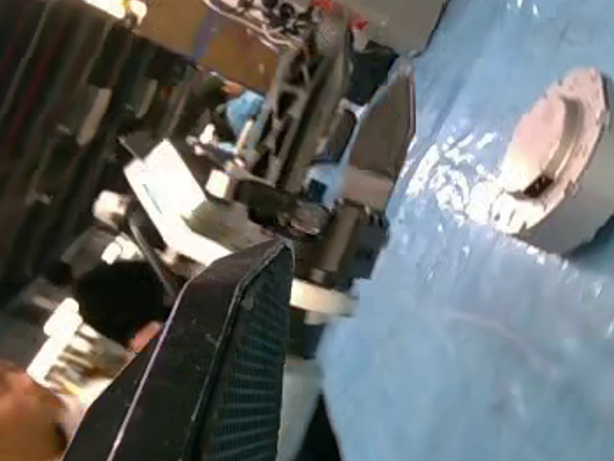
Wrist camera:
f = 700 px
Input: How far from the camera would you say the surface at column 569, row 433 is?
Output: Around 10.8 inches
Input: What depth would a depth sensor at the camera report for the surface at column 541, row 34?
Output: Around 19.2 inches
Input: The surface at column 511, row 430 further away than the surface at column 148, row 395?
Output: Yes
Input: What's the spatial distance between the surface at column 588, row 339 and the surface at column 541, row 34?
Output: Around 11.1 inches
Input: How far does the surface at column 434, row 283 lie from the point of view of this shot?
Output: Around 18.9 inches
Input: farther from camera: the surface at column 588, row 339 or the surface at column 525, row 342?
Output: The surface at column 525, row 342
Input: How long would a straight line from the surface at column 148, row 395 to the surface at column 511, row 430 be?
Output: Around 11.0 inches
